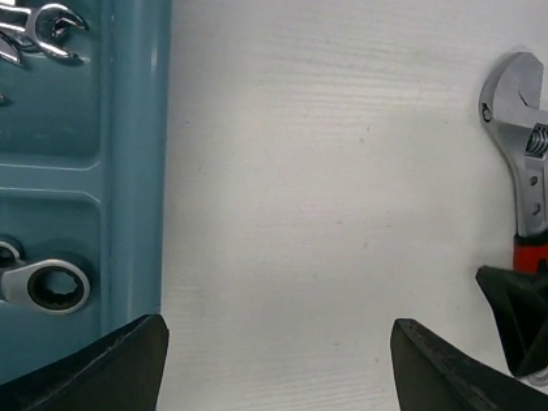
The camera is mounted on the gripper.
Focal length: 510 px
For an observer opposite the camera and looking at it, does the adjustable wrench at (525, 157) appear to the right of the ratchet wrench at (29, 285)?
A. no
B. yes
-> A
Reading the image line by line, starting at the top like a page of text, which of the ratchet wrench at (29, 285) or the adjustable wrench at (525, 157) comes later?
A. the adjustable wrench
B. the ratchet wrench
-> B
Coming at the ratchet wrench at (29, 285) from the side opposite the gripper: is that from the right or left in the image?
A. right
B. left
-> B
